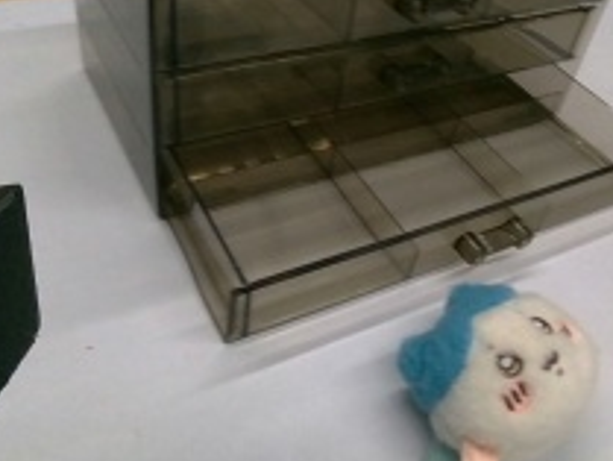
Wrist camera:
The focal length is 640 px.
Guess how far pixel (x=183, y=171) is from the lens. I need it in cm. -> 24.1 cm.
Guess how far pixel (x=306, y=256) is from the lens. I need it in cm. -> 26.2 cm.
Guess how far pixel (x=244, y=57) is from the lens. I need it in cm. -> 23.3 cm.
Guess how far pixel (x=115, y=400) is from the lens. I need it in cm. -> 20.9 cm.
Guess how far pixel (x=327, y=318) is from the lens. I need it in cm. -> 24.3 cm.
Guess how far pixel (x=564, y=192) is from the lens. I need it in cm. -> 27.2 cm.
